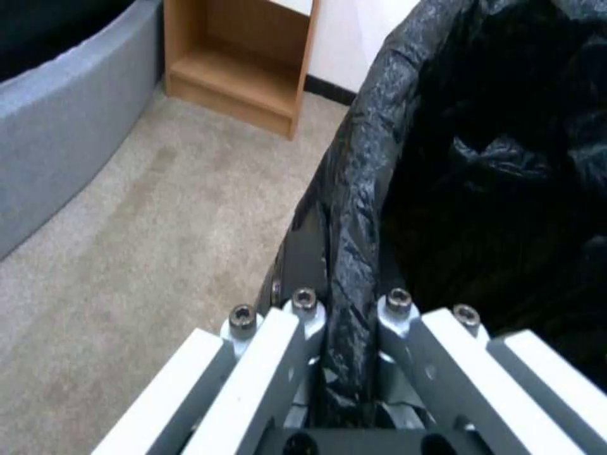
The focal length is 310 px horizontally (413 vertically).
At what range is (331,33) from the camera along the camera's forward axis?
109.7 cm

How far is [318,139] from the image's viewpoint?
1004 millimetres

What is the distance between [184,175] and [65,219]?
245 mm

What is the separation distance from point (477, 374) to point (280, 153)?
2.810ft

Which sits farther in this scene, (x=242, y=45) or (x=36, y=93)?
(x=242, y=45)

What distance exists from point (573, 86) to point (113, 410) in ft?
1.76

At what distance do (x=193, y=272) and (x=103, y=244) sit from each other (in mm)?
170

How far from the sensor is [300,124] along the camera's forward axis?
1034mm

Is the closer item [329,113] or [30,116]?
[30,116]

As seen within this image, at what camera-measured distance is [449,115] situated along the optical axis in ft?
0.55

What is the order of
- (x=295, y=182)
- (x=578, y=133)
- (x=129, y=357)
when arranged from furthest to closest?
1. (x=295, y=182)
2. (x=129, y=357)
3. (x=578, y=133)

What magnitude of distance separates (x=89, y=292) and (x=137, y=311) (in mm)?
83

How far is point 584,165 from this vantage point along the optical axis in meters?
0.16

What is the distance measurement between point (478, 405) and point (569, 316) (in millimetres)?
190

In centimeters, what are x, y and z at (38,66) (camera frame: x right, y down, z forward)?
(-45.5, -20.5, 52.0)

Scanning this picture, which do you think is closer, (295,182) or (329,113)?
(295,182)

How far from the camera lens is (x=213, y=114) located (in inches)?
36.48

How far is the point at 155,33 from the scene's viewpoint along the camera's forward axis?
84.4 cm

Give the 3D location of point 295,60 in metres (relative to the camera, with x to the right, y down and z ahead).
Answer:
(-0.033, -0.458, 1.135)

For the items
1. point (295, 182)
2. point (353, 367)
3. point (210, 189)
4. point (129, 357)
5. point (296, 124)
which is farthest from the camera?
point (296, 124)

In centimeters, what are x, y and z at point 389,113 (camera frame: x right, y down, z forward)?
(3.3, -3.3, 11.8)

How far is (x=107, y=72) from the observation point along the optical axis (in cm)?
64.3

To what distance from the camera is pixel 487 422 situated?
0.204ft
